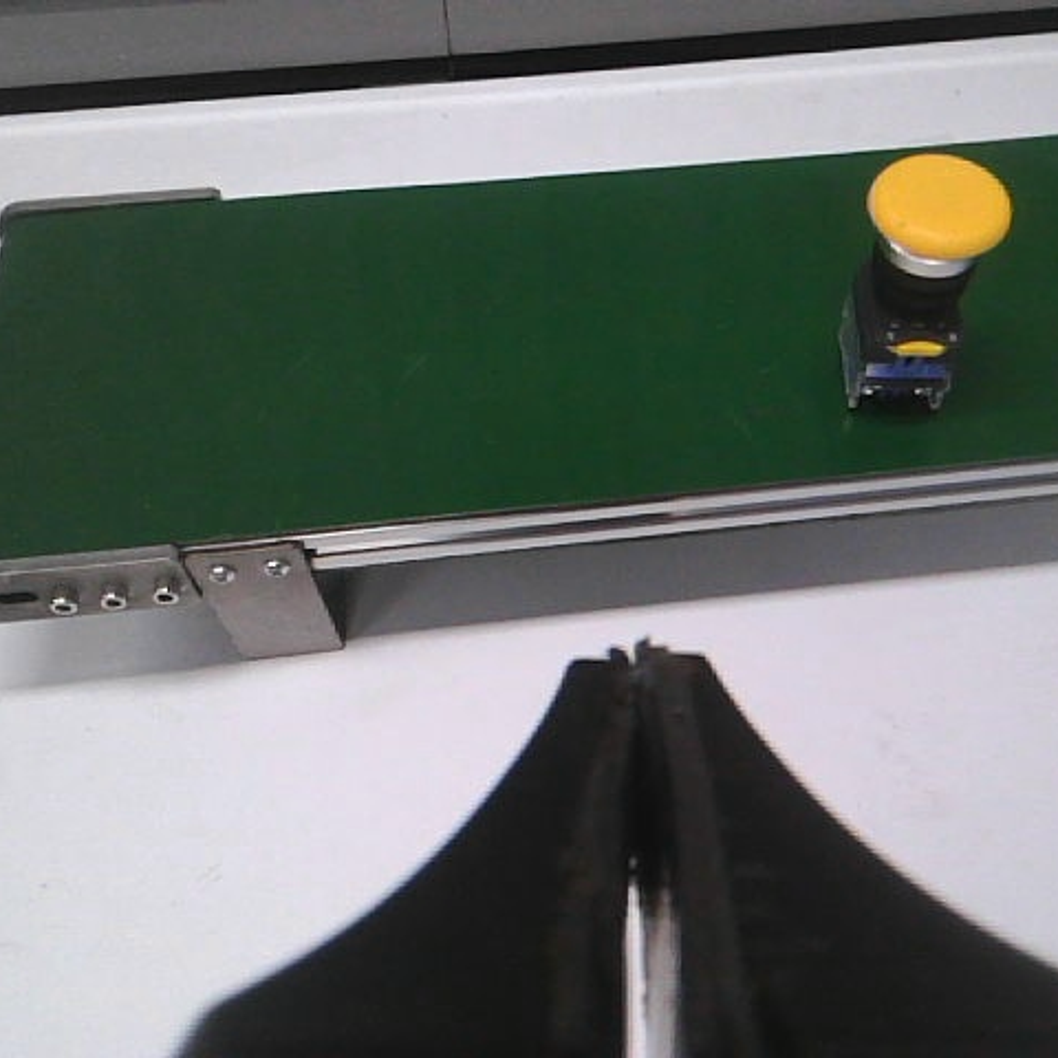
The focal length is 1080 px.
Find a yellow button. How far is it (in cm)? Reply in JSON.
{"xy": [940, 208], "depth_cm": 30.4}
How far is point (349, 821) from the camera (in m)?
0.340
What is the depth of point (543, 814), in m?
0.081
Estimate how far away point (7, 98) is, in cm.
52.7
